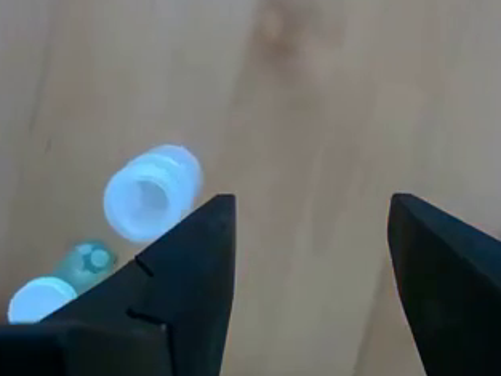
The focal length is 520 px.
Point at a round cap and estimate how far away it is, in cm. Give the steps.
Position in the image: (45, 293)
Edges: (8, 317), (65, 282)
Size in the image = sqrt((65 - 8)^2 + (317 - 282)^2) = 67 px
True size ≈ 2.6 cm
Depth = focal length * true size / size in the image = 520 * 2.6 / 67 = 20.2 cm
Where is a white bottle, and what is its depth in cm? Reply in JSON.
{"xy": [152, 189], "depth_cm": 20.0}
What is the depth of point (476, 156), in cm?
26.2
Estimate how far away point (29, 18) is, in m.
0.252
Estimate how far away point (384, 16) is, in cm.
25.5
